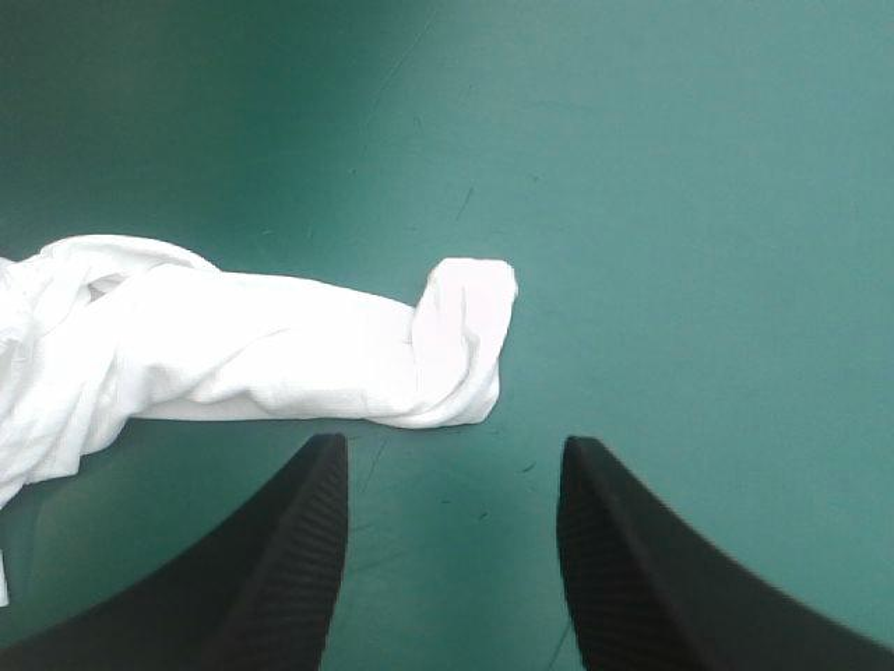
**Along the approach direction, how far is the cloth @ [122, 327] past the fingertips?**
21.7 centimetres.

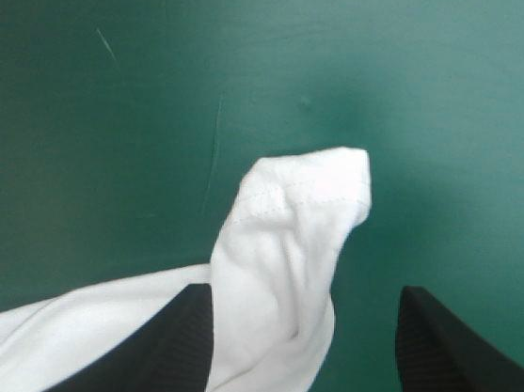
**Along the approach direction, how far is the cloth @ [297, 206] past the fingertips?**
4.2 centimetres.

